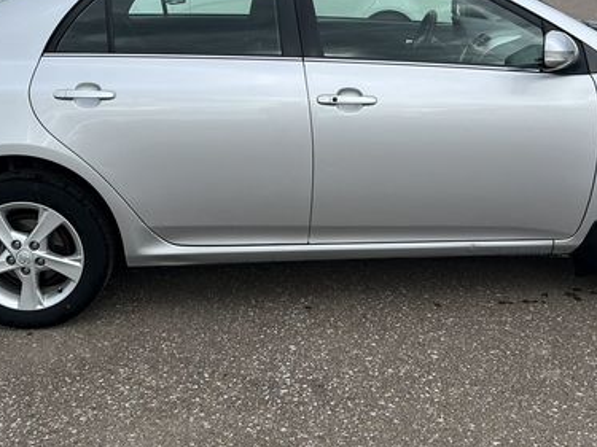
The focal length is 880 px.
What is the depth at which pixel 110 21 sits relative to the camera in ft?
12.1

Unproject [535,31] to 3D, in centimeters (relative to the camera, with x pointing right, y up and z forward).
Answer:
(102, 83, 372)

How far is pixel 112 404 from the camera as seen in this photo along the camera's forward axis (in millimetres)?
3305

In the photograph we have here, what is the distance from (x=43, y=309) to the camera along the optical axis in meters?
3.83

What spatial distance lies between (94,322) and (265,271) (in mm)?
920

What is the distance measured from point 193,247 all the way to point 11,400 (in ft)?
3.09

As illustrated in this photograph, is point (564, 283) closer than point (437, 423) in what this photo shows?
No

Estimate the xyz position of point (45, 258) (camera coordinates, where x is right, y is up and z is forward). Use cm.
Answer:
(-106, -14, 375)

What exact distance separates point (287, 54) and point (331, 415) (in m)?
1.48

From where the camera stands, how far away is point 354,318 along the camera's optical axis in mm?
3909

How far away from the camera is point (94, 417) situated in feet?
10.6

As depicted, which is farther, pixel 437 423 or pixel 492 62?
pixel 492 62

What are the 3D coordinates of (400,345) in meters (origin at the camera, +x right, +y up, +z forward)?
(0.42, -0.50, 3.66)

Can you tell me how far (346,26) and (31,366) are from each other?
1.91m

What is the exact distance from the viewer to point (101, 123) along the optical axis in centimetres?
358

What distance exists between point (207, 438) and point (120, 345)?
2.64ft

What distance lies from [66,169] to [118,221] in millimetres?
306

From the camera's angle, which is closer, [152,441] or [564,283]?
[152,441]

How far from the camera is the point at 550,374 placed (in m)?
3.42

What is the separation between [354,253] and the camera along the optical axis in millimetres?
3849

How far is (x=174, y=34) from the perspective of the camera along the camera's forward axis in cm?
371
